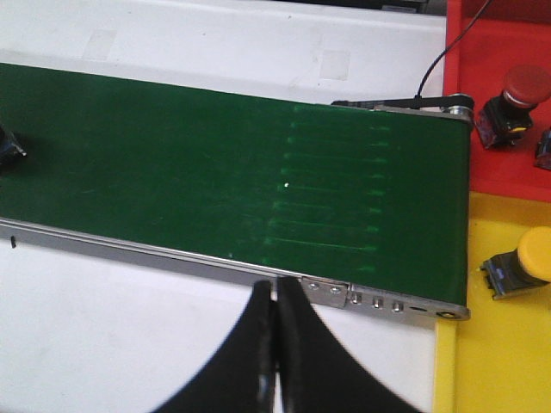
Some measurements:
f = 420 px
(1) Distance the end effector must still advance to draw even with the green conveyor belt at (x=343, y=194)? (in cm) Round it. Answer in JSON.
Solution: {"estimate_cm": 21}
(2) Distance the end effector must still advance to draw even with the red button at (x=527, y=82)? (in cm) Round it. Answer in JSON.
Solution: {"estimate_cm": 26}
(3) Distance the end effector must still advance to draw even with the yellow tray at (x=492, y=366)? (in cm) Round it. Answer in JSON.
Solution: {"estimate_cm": 16}
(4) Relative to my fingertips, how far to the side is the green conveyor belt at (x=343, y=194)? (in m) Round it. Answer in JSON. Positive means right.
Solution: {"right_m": 0.05}
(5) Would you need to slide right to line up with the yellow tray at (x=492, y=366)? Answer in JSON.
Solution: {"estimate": true}
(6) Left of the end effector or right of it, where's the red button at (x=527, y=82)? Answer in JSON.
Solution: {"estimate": "right"}
